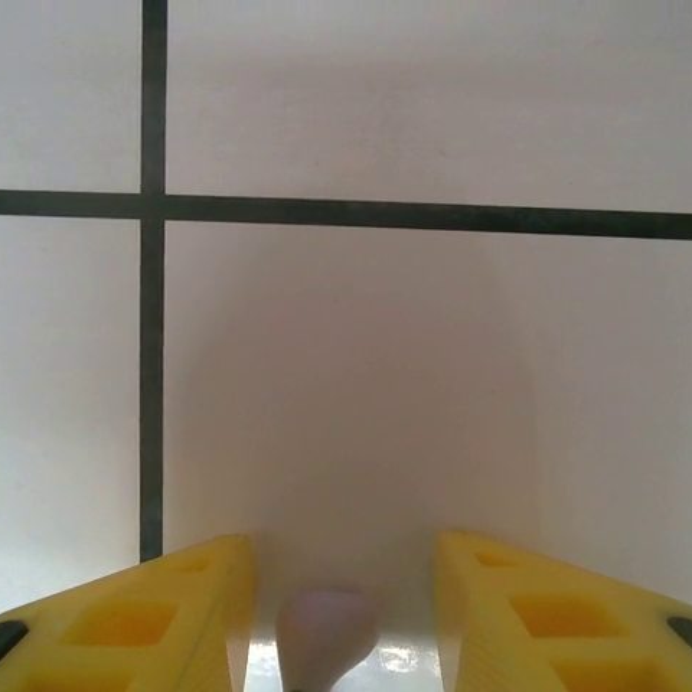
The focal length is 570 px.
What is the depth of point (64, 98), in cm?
8.8
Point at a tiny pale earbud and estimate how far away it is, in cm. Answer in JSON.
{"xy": [325, 627], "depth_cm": 8.9}
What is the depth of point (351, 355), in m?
0.090
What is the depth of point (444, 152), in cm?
8.6
